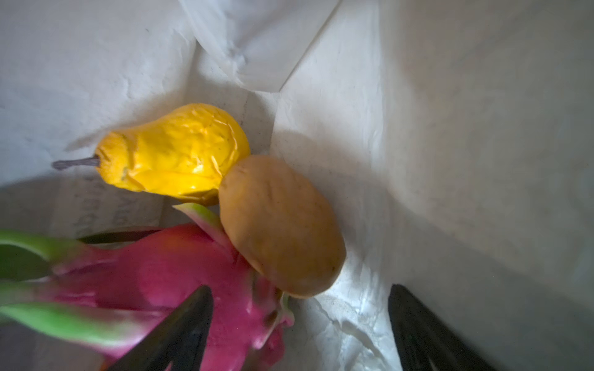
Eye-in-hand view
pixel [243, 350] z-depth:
10.5 cm
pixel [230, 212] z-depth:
10.9 cm
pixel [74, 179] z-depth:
11.3 cm
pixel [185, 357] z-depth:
7.7 cm
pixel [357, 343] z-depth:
11.9 cm
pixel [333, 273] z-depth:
10.6 cm
